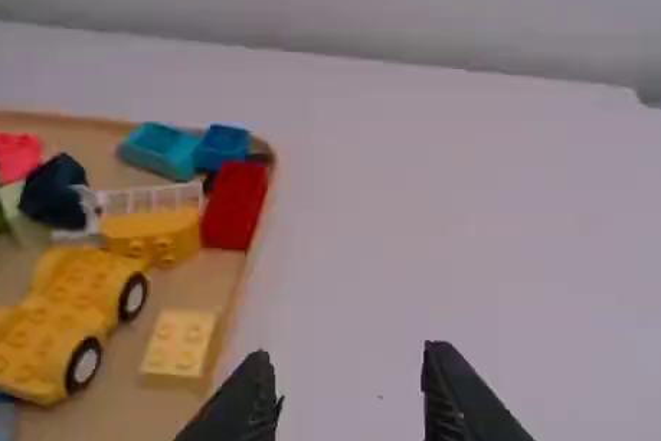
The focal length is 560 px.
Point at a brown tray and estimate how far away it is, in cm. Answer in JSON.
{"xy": [137, 434], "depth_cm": 28.9}
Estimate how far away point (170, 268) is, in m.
0.365
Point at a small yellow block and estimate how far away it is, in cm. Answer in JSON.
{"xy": [180, 345], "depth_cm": 30.8}
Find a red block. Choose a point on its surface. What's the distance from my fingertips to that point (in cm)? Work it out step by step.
Where the fingertips would meet: pixel (352, 376), depth ≈ 9.5 cm
Red block: pixel (234, 205), depth ≈ 38.2 cm
Ahead = object depth − fingertip depth = 38.2 − 9.5 = 28.7 cm
Right of the fingertips ≈ -7.9 cm
Down from the fingertips ≈ -1.2 cm
Straight-line distance = √(ahead² + right² + down²) = √(28.7² + (-7.9)² + (-1.2)²) = 29.8 cm
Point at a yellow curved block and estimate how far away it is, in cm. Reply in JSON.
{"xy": [151, 234], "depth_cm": 34.8}
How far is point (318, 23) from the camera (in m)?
0.573
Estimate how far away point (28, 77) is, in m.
0.518
